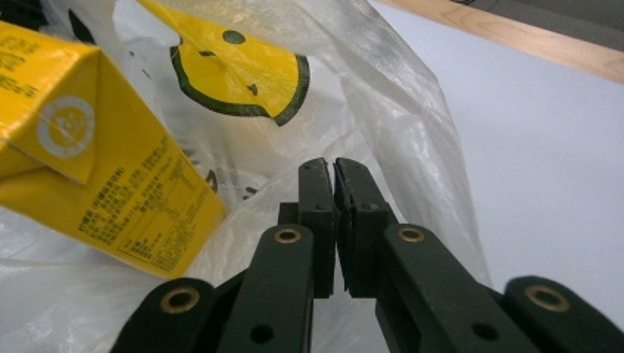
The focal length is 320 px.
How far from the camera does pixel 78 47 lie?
7.2 cm

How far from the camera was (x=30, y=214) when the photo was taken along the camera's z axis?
73 mm

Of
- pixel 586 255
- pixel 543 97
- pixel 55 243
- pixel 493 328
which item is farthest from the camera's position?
pixel 543 97

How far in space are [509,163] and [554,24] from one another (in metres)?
1.465

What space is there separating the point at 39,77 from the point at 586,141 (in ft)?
0.771

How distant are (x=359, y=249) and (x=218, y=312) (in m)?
0.037

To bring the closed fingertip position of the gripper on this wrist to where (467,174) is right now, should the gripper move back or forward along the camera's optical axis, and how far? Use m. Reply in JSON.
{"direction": "forward", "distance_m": 0.057}

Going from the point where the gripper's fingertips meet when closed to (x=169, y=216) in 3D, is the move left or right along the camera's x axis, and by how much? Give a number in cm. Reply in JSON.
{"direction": "left", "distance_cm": 6.3}

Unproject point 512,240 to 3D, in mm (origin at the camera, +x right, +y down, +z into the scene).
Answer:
(96, 30, 151)

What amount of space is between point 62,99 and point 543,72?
246 mm

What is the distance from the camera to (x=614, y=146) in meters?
0.171

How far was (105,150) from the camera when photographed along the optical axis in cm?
8.5

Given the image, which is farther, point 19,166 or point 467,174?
point 467,174

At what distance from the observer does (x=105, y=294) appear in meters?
0.143

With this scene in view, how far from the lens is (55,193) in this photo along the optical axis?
76 mm

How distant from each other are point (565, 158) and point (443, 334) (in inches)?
6.79

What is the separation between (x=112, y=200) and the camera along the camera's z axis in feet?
0.305

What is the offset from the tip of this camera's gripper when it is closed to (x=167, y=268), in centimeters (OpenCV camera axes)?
(-6.7, 2.8, 1.5)

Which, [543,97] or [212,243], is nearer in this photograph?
[212,243]

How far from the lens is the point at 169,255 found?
0.430 feet

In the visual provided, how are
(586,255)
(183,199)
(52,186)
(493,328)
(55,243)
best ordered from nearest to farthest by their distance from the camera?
(493,328), (52,186), (183,199), (586,255), (55,243)

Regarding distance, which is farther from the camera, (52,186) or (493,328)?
(52,186)

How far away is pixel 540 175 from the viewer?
166 mm

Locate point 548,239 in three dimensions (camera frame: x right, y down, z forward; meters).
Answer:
(0.112, 0.029, 0.150)

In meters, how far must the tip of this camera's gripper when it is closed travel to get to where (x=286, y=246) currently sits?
0.045

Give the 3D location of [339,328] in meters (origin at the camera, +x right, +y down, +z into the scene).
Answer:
(0.012, 0.066, 0.138)

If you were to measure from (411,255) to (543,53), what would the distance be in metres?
0.253
